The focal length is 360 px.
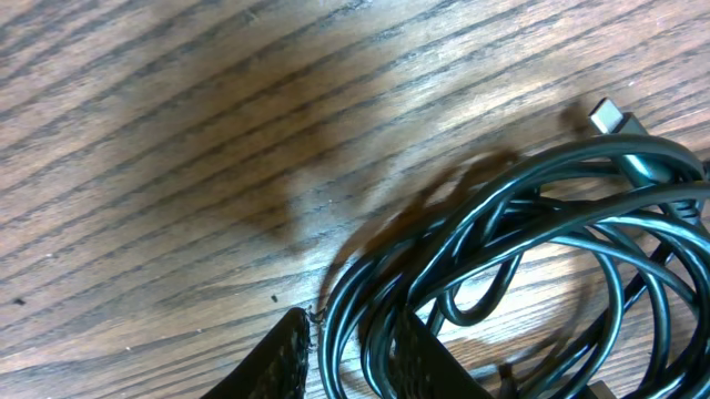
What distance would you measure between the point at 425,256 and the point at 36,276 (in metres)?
0.114

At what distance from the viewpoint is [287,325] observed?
8.1 centimetres

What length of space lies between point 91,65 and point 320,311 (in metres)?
0.094

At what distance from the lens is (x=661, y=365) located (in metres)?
0.114

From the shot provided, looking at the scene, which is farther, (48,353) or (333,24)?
(48,353)

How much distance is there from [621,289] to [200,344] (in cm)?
13.7

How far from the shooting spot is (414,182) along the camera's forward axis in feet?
0.351

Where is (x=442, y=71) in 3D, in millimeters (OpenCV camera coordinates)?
(23, -34, 96)

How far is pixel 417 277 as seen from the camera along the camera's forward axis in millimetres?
100

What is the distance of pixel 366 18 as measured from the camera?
0.293ft

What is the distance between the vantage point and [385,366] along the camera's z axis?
11.8 centimetres

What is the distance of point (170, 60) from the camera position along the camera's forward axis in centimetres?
8.8

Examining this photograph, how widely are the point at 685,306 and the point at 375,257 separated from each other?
12.6 centimetres

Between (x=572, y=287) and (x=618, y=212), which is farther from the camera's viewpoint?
(x=572, y=287)

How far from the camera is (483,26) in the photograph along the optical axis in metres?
0.093

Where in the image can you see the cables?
(521, 244)

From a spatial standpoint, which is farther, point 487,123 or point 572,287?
point 572,287

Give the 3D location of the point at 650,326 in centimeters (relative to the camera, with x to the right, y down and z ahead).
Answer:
(11.7, 5.0, 14.2)
